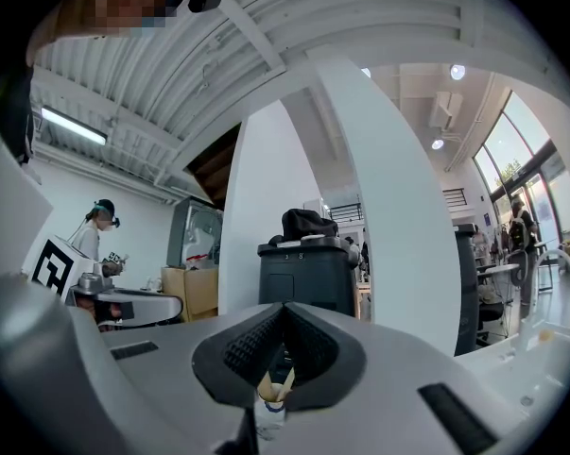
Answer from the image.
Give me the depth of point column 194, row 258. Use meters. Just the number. 1.103
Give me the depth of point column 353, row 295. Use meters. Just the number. 0.628
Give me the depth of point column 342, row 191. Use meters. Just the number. 6.115
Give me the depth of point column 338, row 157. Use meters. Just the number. 5.504
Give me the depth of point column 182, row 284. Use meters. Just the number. 0.682
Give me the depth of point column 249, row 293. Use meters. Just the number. 0.926
